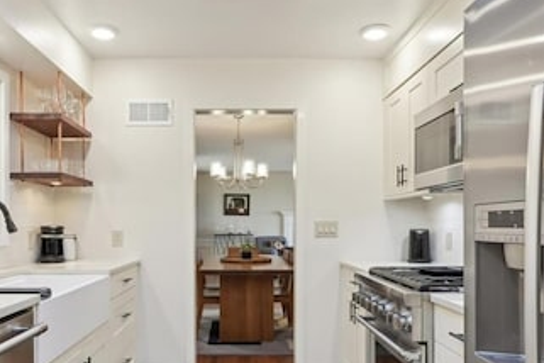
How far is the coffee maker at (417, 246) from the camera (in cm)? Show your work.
Edge pixels: (419, 228), (419, 263)
Actual size ≈ 25.6 cm
Size in pixels = 263 − 228 = 35 px
Focal length ≈ 450 px
Distance = focal length × actual size ÷ size in pixels = 450 × 25.6 ÷ 35 = 329.1 cm
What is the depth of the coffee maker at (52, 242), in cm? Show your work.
Edge pixels: (51, 225), (51, 263)
Actual size ≈ 25.4 cm
Size in pixels = 263 − 225 = 38 px
Distance = focal length × actual size ÷ size in pixels = 450 × 25.4 ÷ 38 = 300.8 cm
